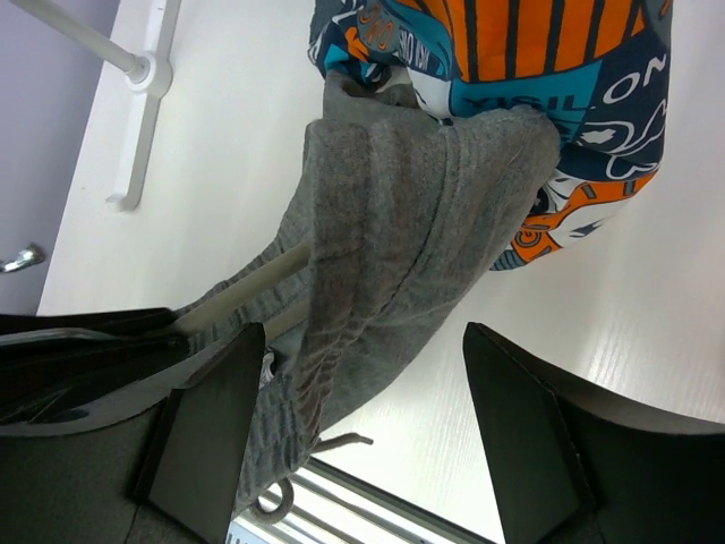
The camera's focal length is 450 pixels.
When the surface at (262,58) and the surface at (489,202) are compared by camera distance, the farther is the surface at (262,58).
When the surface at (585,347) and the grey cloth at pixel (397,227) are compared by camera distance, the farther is the surface at (585,347).
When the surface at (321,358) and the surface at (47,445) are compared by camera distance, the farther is the surface at (321,358).
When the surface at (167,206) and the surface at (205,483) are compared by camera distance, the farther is the surface at (167,206).
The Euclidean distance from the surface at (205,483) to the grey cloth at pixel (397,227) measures 93 millimeters.
